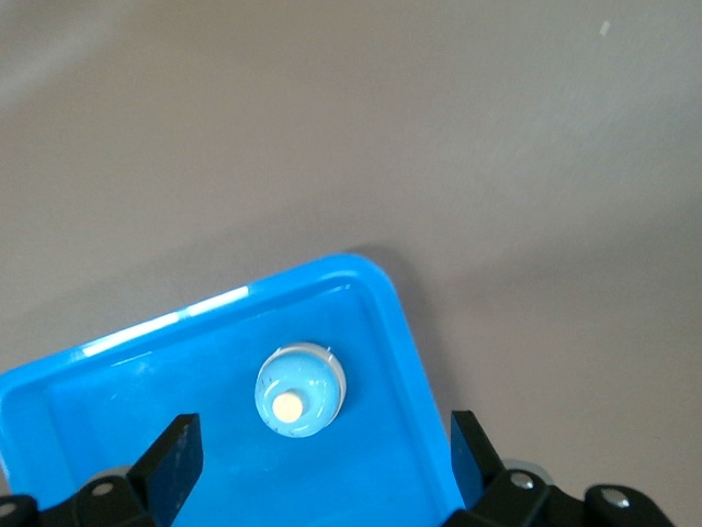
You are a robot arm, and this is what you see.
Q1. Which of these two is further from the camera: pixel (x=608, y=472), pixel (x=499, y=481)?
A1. pixel (x=608, y=472)

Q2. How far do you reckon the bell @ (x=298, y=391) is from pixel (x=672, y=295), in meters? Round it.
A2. 0.26 m

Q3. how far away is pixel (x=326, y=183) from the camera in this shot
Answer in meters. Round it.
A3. 0.31 m

